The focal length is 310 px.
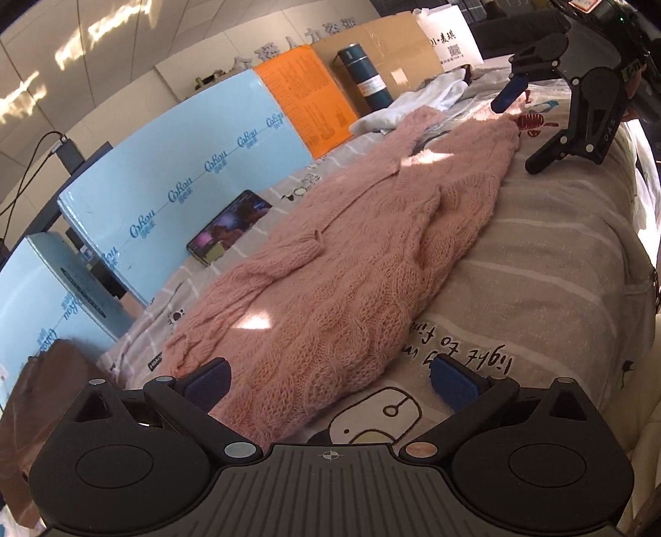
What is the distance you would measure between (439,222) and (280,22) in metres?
5.452

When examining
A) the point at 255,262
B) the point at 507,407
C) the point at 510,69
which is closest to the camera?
the point at 507,407

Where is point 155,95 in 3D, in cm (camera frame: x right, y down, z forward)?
(-232.6, -233.9, 317.9)

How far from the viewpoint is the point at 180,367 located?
0.815 ft

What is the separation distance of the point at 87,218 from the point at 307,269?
0.366 m

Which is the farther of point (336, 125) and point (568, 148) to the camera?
point (336, 125)

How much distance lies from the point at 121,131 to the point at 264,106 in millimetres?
3801

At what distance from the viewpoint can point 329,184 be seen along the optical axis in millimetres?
406

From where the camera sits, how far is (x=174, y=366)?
0.801ft

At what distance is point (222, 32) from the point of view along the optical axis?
338.5cm

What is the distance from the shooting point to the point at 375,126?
57.2 centimetres

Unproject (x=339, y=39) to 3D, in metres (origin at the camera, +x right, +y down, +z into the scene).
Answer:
(0.022, -0.623, 0.674)

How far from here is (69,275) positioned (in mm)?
381

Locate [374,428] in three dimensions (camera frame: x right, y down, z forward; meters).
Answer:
(0.020, 0.074, 0.128)

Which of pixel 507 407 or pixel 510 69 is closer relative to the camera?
pixel 507 407

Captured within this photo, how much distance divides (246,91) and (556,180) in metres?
0.584

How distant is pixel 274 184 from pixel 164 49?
12.979 ft

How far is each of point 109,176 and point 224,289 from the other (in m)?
0.300

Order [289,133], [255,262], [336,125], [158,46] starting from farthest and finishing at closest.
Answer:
[158,46] > [336,125] > [289,133] > [255,262]

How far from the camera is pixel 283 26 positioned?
3.871 metres

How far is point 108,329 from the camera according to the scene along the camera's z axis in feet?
1.315

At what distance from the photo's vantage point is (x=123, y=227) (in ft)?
1.317

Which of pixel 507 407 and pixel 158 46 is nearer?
pixel 507 407
